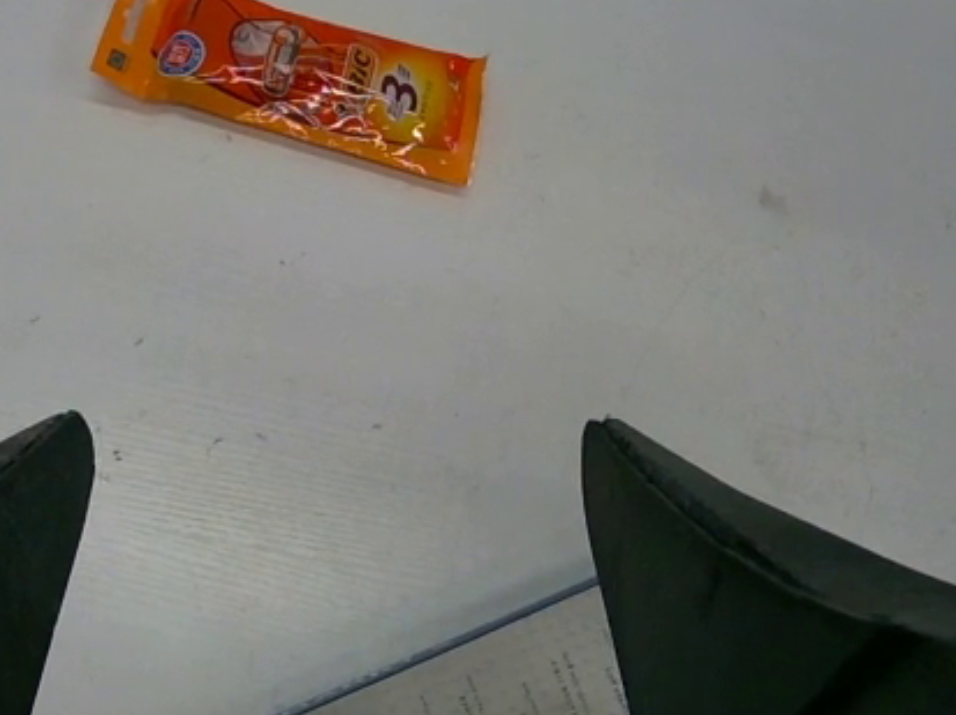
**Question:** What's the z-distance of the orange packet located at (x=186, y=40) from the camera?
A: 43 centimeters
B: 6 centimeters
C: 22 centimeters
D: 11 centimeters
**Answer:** A

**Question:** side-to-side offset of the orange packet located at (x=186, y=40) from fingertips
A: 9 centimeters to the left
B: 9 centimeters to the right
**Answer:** A

